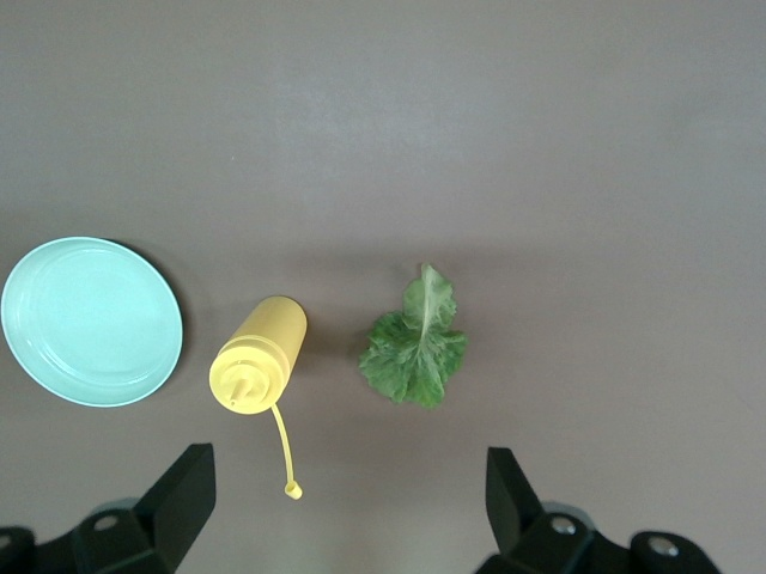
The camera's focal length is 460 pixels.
Query: If the leaf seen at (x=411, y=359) were shoved sideways into the yellow squeeze bottle seen at (x=251, y=370), which side of the leaf would take the hit, left or right, as the camera sees it?
a. left
b. right
Result: a
Query: Suppose the image is mirrored across its horizontal midline. Is the mint green plate seen at (x=91, y=316) then right or left of centre?
a. right
b. left
Result: b
Query: Swiping on a touchscreen showing this image from the leaf straight over to the yellow squeeze bottle seen at (x=251, y=370), would the swipe go right or left?
a. left
b. right
Result: a
Query: Is it true that the mint green plate seen at (x=91, y=316) is anywhere but the left half of the image?
a. no
b. yes
Result: a
